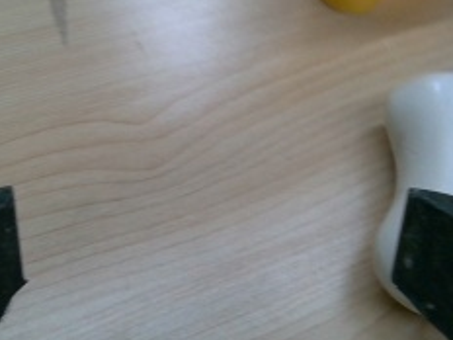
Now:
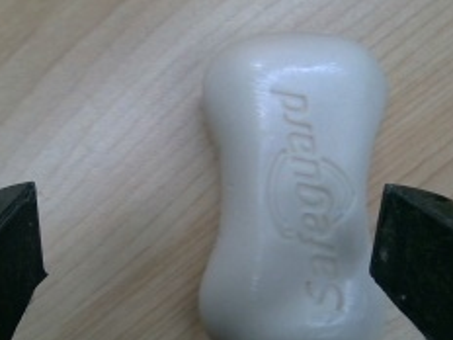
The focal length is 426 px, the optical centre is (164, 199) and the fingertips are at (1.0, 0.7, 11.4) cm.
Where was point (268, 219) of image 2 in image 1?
out of view
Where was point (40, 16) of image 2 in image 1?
[252, 61]
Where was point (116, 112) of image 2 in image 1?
[301, 124]
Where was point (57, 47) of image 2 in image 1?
[263, 79]
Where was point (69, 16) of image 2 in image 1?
[275, 65]
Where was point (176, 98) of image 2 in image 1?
[352, 125]
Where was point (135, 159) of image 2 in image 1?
[312, 156]
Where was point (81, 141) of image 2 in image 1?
[267, 136]
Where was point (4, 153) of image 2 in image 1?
[204, 130]
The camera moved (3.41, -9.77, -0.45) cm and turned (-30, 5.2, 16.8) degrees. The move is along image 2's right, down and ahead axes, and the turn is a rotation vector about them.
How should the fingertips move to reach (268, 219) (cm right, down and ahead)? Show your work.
In image 1: out of view, so can't triangulate
Depth ≈ 11.0 cm
Right of the camera = (x − centre x) × depth / focal length = (268 − 164) × 11.0 / 426 = 2.7 cm
Down from the camera = (y − centre y) × depth / focal length = (219 − 199) × 11.0 / 426 = 0.5 cm
Offset = (right, down, depth) − fingertips = (2.7, 0.5, 11.0) − (1.0, 0.7, 11.4) = (1.7, -0.2, -0.4) cm
Would closing now pinch that exact spot? yes
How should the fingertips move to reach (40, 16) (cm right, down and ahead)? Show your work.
In image 1: (252, 61)
Lens distortion: small
Without the rotation = (252, 61) rotated by (30, -5.2, -16.8) degrees = (137, -292)
Shift in y = -292 − 16 = -308 px
Pixels from centre = -292 − 199 = -491 px
Depth = (focal length × move down − pixels from centre × move ahead) / shift = (426 × (-9.77) − (-491) × (-0.45)) / (-308) = (-4162.02 − 220.95) / (-308) = -4382.97 / (-308) = 14.2 cm
Right of the camera = (x − centre x) × depth / focal length = (40 − 164) × 14.2 / 426 = -4.1 cm
Down from the camera = (y − centre y) × depth / focal length = (16 − 199) × 14.2 / 426 = -6.1 cm
Offset = (right, down, depth) − fingertips = (-4.1, -6.1, 14.2) − (1.0, 0.7, 11.4) = (-5.1, -6.8, 2.8) cm
Would closing now pinch that exact spot? no
